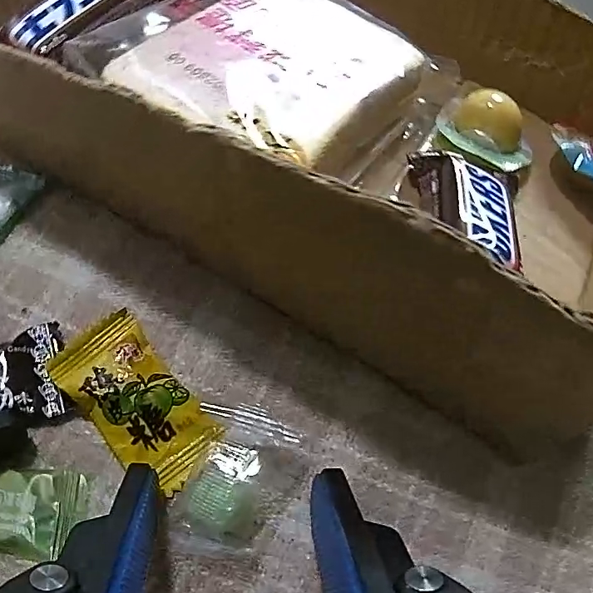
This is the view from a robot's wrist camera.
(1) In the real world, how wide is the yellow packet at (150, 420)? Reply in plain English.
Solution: Best guess: 0.024 m.
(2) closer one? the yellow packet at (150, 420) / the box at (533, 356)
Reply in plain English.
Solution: The box.
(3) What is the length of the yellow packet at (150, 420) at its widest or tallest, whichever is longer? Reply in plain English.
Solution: I'd put the yellow packet at (150, 420) at 0.047 m.
